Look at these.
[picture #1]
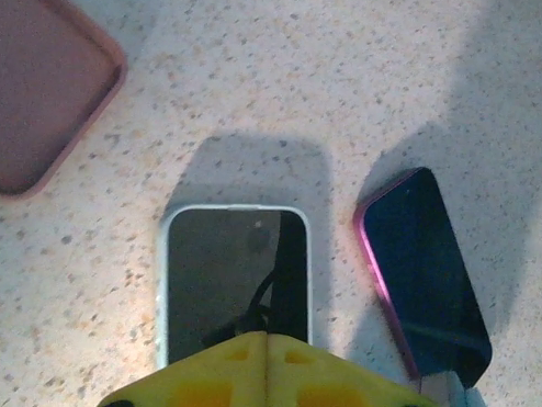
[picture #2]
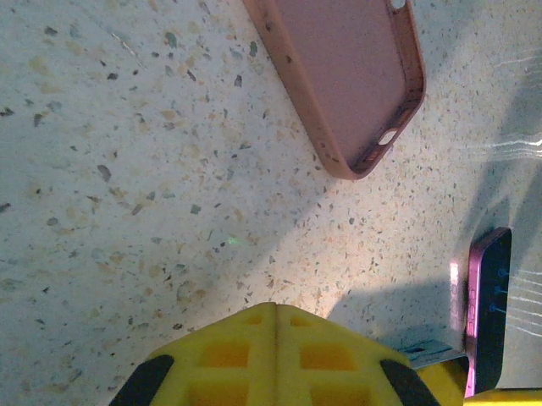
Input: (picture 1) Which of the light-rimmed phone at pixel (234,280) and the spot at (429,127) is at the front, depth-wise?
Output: light-rimmed phone at pixel (234,280)
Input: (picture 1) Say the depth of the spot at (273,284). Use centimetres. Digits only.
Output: 20.0
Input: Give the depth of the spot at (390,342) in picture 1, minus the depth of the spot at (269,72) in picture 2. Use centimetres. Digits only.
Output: 14.4
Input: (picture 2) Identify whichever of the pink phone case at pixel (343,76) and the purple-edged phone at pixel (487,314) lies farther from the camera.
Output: purple-edged phone
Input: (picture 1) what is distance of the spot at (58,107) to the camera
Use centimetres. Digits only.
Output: 15.7
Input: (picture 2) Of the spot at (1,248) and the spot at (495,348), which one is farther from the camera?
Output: spot at (495,348)
